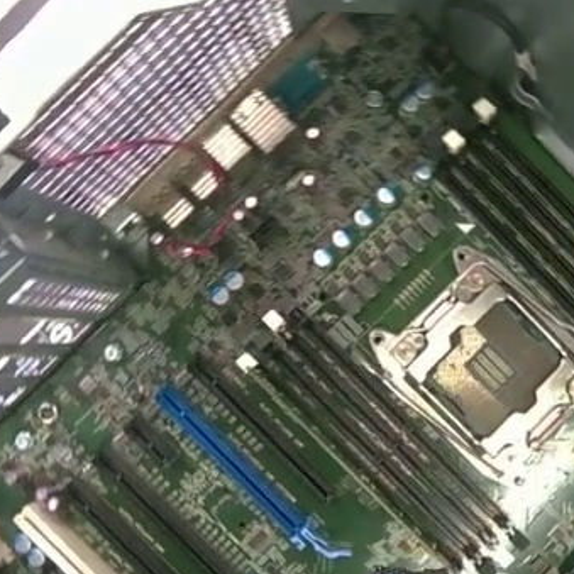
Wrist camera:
> If the picture were flipped upside down, would the CPU socket at pixel (x=485, y=363) be above the vent grille at pixel (x=180, y=61)?
Options: yes | no
yes
> If this photo were printed on thin paper and held up to a light, would the vent grille at pixel (x=180, y=61) look to the left or right of the CPU socket at pixel (x=485, y=363) when seen from the front?
Options: right | left
left
> If you listed the objects in the order a Hebrew reader scans a line, which comes last, the CPU socket at pixel (x=485, y=363) or the vent grille at pixel (x=180, y=61)?
Options: the vent grille | the CPU socket
the vent grille
> If you read the photo like a line of Hebrew text, does the motherboard at pixel (x=408, y=358) come after or before the middle?
Options: before | after
before
